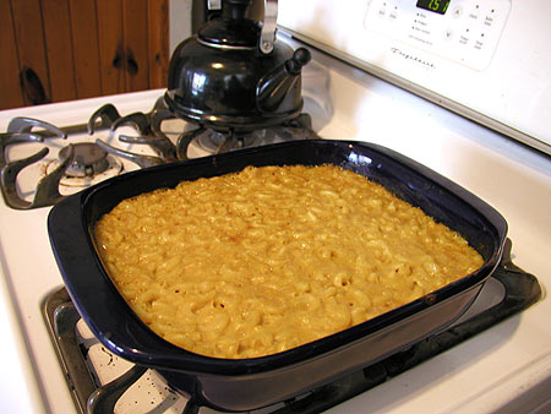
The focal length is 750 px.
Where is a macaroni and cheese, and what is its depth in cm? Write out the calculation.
Pixel: (272, 257)
Endpoints: (107, 265), (474, 250)
Apparent span = √((474 - 107)² + (265 - 250)²) = 367 px
Actual span ≈ 31.0 cm
Depth = focal length · actual span / apparent span = 750 · 31.0 / 367 = 63.4 cm
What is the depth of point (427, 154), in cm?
80.5
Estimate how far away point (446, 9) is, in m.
0.738
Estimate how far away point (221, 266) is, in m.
0.620
